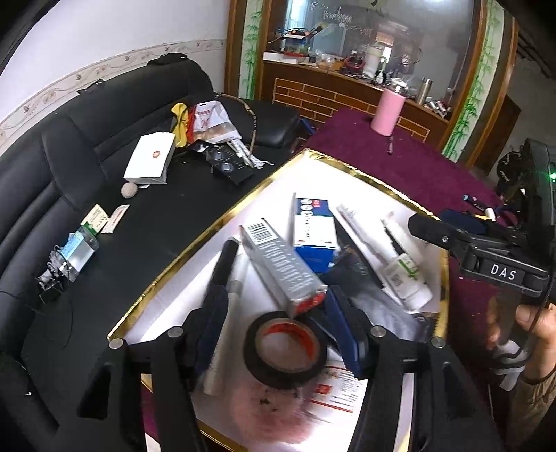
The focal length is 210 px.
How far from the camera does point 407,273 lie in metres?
0.185

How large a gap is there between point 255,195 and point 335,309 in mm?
147

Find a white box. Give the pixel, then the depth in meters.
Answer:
(150, 158), 0.698 meters

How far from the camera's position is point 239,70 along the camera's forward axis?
47.29 inches

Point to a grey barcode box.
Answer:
(281, 264)

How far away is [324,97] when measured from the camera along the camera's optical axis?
1035 mm

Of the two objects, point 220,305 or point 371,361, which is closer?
point 371,361

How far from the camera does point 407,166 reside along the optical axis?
0.419 metres

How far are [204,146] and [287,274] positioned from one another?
37.56 inches

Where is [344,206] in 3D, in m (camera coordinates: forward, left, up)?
(0.261, -0.085, 0.036)

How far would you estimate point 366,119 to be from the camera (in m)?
0.585

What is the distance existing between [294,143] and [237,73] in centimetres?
76.6

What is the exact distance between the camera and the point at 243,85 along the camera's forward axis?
1.304 meters

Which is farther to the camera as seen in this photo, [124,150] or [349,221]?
[124,150]

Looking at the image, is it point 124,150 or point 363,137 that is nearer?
point 363,137

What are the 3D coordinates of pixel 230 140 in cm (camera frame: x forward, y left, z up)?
(97.0, 23.1, 46.2)

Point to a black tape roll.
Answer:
[285,377]

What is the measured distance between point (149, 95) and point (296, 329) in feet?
3.568

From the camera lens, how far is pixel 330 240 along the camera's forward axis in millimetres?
174

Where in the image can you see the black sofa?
(70, 156)

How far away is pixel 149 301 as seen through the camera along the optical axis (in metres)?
0.131
